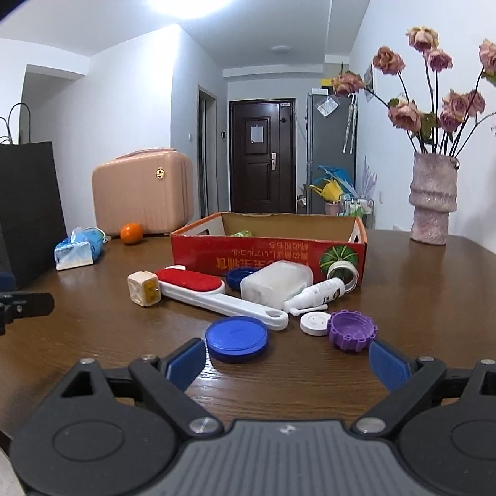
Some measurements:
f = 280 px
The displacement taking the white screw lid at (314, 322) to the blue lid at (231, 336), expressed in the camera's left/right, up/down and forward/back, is 88 millimeters to the left, 9 millimeters down and 35 millimeters back.
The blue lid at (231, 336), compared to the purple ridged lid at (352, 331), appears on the left side in the image.
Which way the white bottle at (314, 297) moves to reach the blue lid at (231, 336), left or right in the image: left.
